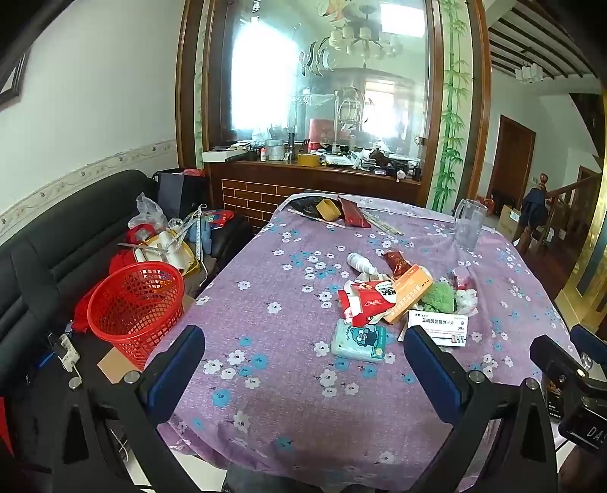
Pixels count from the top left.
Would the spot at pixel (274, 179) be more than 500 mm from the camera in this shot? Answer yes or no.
Yes
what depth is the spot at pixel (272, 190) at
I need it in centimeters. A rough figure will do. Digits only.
116
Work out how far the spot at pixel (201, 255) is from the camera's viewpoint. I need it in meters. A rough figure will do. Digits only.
0.95
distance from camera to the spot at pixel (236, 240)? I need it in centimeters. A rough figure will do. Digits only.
119
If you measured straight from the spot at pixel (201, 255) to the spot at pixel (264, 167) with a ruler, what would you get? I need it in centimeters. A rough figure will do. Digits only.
54
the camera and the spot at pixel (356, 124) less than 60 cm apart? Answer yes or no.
No
